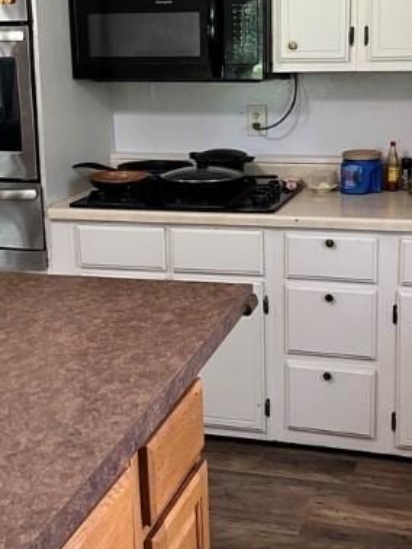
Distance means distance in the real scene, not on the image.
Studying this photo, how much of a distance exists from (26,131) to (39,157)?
104mm

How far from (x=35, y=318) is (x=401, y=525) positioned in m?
1.49

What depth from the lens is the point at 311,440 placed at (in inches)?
117

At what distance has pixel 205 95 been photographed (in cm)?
336

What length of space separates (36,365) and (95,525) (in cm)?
33

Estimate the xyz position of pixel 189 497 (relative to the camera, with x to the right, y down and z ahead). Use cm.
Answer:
(-3, 38, 146)

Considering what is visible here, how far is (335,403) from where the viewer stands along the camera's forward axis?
2875 mm

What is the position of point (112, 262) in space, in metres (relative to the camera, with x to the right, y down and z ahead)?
(-0.34, -0.05, 2.97)

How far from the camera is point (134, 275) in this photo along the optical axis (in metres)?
2.95

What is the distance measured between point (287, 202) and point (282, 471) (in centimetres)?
93

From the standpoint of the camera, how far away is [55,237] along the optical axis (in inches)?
119

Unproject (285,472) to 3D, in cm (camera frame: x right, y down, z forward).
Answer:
(27, 67, 285)

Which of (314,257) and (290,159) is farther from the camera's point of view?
(290,159)

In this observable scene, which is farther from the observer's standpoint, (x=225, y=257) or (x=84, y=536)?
(x=225, y=257)

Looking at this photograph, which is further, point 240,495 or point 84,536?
point 240,495

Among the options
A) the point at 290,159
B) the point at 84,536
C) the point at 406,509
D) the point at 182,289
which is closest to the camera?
the point at 84,536

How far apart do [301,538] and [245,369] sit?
25.5 inches

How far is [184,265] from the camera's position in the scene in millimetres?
2893

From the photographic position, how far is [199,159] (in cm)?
313

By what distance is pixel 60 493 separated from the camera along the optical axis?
98 cm

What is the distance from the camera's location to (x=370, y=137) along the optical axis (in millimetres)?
3200

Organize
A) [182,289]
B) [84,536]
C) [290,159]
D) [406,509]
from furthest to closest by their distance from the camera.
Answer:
[290,159], [406,509], [182,289], [84,536]

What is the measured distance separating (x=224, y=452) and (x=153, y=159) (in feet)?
4.15
